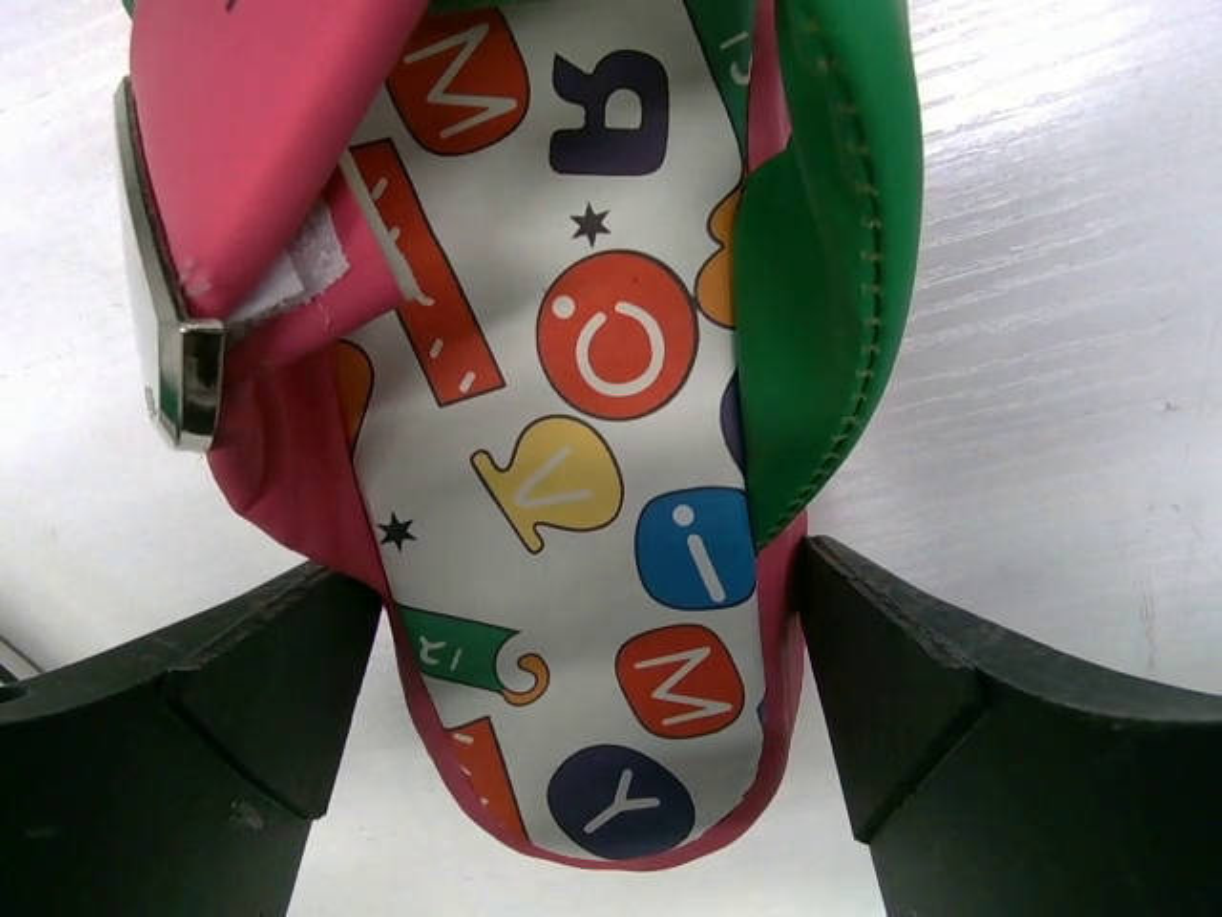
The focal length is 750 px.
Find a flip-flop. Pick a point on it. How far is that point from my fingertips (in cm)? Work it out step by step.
Where the fingertips would meet: at (587, 550), depth: about 14.9 cm
Flip-flop: at (531, 304), depth: about 11.9 cm
Forward = object depth - fingertip depth = 11.9 - 14.9 = -3.0 cm
Right of the fingertips: about -0.8 cm
Down from the fingertips: about -4.2 cm
Total distance = sqrt(forward^2 + right^2 + down^2) = sqrt((-3.0)^2 + (-0.8)^2 + (-4.2)^2) = 5.2 cm
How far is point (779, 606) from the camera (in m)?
0.134
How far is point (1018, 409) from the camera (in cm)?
15.2
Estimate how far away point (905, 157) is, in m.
0.069
